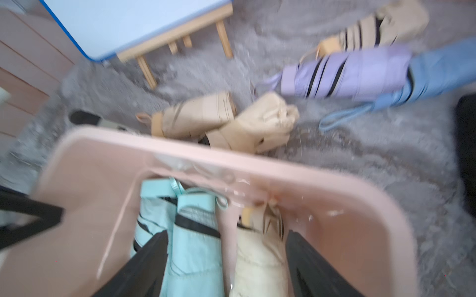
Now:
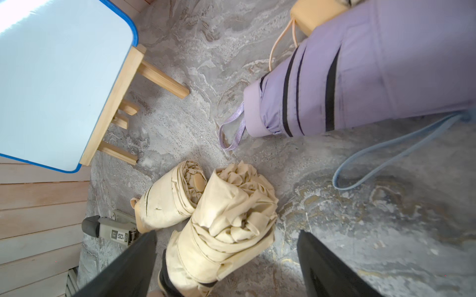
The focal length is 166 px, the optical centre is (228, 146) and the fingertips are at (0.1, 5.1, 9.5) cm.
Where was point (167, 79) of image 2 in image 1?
[227, 39]
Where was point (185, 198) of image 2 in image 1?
[230, 110]
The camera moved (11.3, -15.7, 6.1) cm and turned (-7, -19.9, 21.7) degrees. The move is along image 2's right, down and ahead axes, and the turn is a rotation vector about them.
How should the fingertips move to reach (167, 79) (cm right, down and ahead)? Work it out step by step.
In image 1: (227, 39)
Lens distortion: small
With the camera's turn undone = (227, 39) rotated by (7, 19.9, -21.7) degrees = (239, 4)
Shift in y = 4 - 79 = -75 px
Pixels from centre = 4 - 146 = -142 px
Depth = (focal length × move down - pixels from centre × move ahead) / shift = (166 × (-15.7) - (-142) × 6.1) / (-75) = (-2606.2 - (-866.2)) / (-75) = -1740 / (-75) = 23.2 cm
Right of the camera ≈ -8.5 cm
Down from the camera ≈ -8.7 cm
From the fingertips = (right, down, depth) - fingertips = (-8.5, -8.7, 23.2) - (0.1, 5.1, 9.5) = (-8.6, -13.8, 13.7) cm
Is that point where the fingertips would close? no
